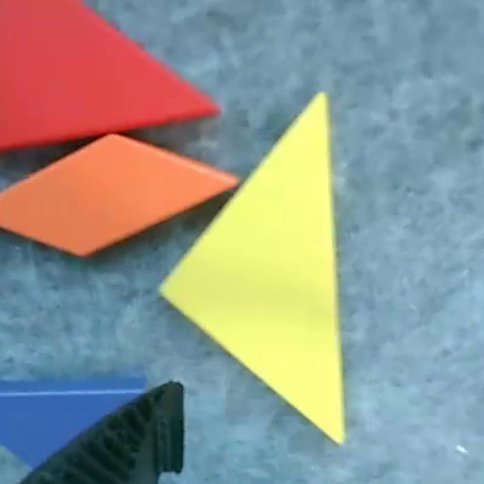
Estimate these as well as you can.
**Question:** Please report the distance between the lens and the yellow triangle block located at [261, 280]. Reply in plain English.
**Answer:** Depth: 15.2 cm.

